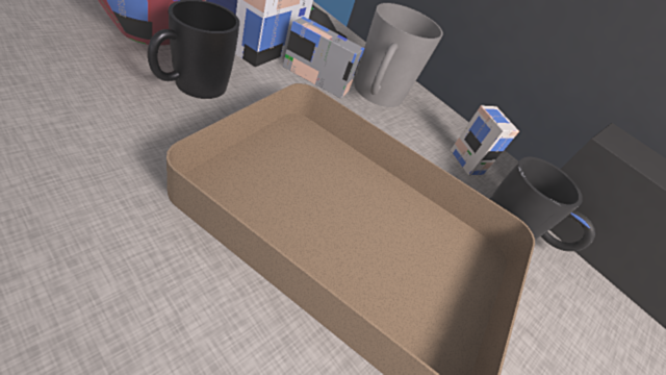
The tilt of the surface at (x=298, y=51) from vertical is 0 deg.
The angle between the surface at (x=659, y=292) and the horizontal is 90 deg.
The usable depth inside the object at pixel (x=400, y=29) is 10.8 cm.
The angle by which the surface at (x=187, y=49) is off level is 88 deg.
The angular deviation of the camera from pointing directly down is 46 deg.
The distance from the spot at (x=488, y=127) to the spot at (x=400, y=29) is 16.5 cm.
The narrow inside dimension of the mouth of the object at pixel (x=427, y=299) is 20.7 cm.
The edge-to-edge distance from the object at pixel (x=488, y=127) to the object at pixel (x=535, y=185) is 4.0 cm.
